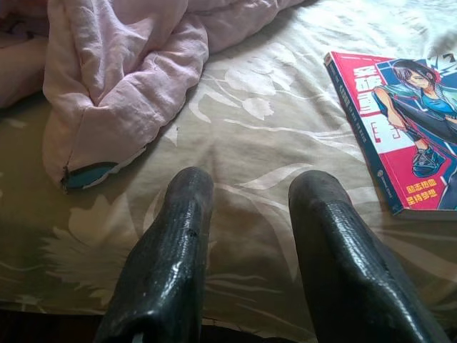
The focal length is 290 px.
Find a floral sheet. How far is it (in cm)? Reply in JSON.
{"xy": [249, 128], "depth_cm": 24.3}
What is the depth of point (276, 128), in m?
0.248
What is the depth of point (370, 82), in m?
0.289
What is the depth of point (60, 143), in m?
0.187
